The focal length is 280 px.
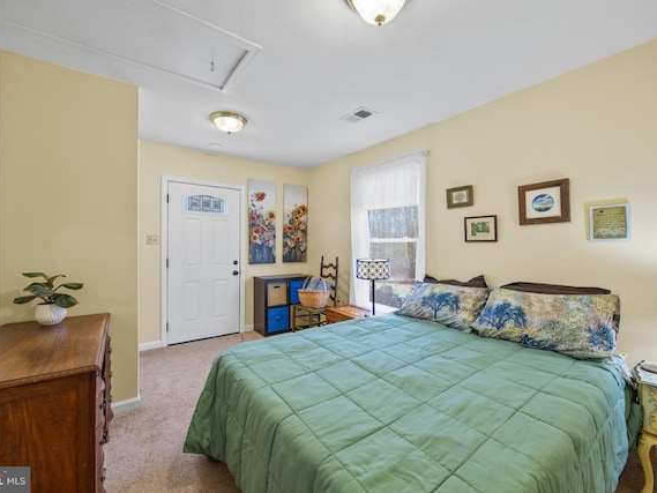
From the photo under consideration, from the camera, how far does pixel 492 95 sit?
241 centimetres

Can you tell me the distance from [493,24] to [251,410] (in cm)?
241

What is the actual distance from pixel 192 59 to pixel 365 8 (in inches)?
47.9

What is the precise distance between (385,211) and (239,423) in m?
2.70

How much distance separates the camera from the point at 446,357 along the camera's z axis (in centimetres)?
172

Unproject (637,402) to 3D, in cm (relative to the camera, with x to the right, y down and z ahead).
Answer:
(169, 85, 160)

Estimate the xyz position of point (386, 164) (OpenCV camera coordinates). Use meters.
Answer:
(0.67, -0.96, 3.35)

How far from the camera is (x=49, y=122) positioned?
1.92m

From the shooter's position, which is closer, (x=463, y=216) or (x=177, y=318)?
(x=463, y=216)

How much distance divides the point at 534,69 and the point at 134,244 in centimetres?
329

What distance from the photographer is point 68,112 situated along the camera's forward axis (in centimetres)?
198

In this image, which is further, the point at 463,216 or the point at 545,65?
the point at 463,216

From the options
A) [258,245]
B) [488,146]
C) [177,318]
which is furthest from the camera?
[258,245]

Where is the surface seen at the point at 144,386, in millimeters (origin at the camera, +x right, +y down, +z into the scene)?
(-1709, 1298, 2562)

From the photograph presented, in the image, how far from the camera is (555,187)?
216 cm

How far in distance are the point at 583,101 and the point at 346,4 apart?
71.6 inches

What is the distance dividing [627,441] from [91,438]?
8.45 feet

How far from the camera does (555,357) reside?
172 centimetres

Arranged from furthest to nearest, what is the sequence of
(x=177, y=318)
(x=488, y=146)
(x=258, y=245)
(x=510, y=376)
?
(x=258, y=245), (x=177, y=318), (x=488, y=146), (x=510, y=376)

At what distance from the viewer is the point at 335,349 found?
1.79m

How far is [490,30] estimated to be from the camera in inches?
66.1

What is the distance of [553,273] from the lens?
7.16 ft

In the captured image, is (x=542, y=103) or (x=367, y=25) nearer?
(x=367, y=25)
